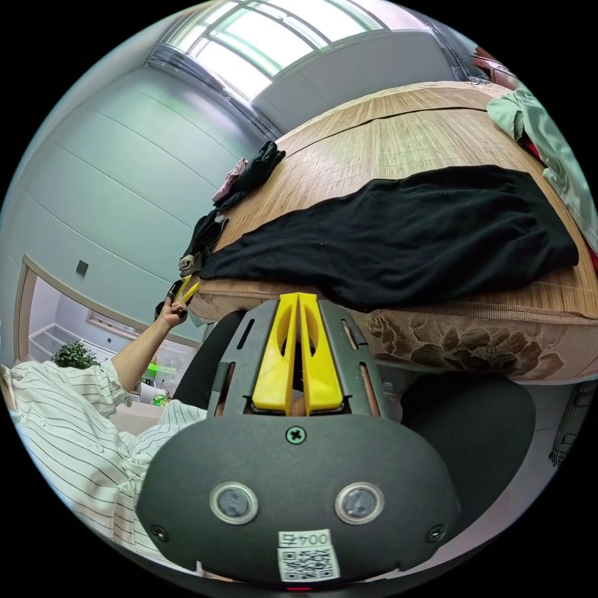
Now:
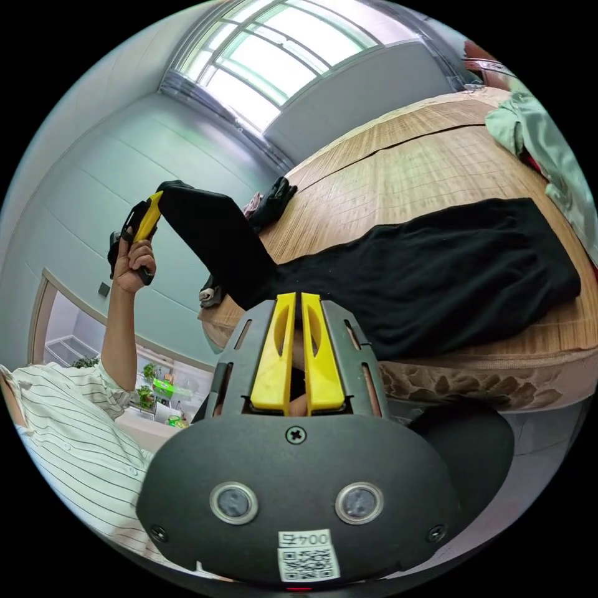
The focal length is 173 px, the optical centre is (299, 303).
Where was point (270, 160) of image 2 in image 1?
[256, 129]
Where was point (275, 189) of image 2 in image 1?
[262, 152]
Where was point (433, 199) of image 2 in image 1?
[431, 162]
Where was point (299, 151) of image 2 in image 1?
[288, 121]
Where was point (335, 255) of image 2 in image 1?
[328, 209]
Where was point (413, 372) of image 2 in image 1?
[420, 324]
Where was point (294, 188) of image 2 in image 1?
[283, 153]
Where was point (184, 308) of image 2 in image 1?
[164, 281]
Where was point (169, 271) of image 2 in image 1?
[149, 243]
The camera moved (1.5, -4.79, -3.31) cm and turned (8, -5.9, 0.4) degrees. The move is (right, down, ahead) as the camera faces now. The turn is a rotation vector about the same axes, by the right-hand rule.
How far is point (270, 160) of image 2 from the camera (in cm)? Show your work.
Same point in image 1: (256, 129)
Lens distortion: too large to triangulate
Estimated depth ≈ 222.1 cm
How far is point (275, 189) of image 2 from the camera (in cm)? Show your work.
Same point in image 1: (262, 152)
Lens distortion: too large to triangulate
Estimated depth ≈ 90.0 cm
